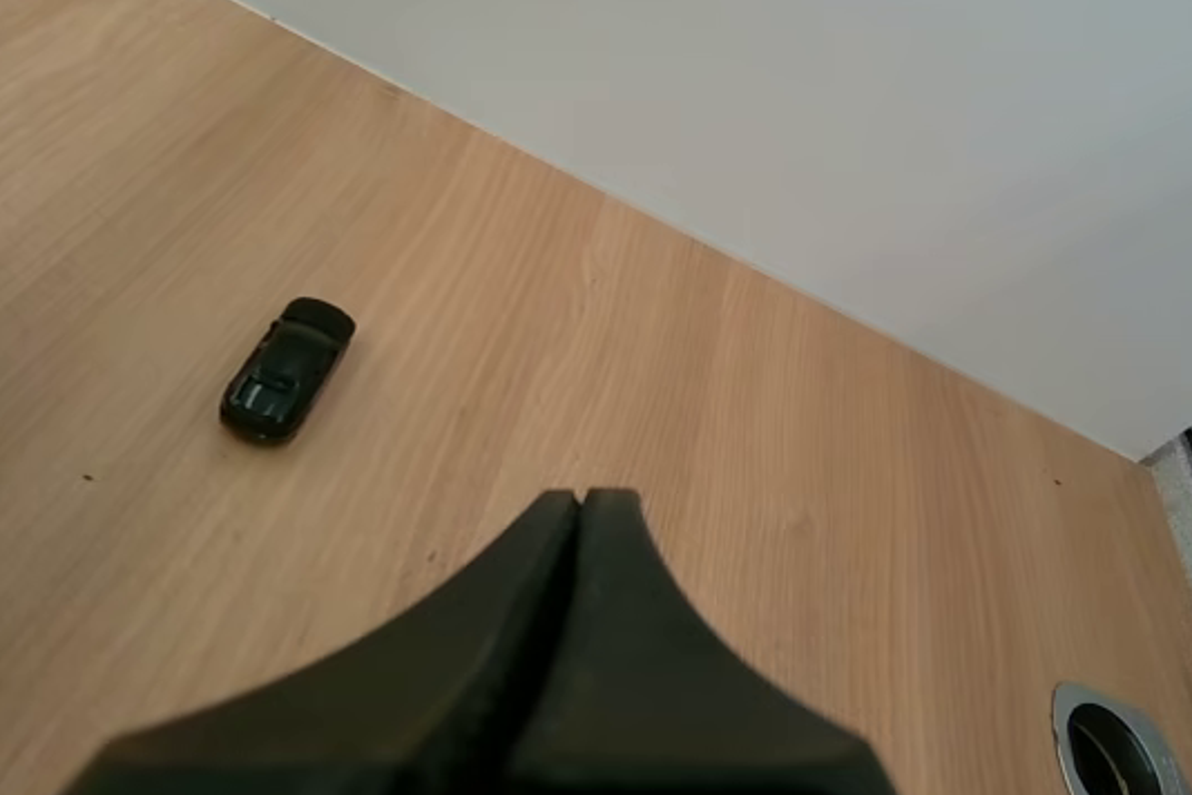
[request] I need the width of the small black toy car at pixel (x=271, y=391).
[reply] 0.027 m
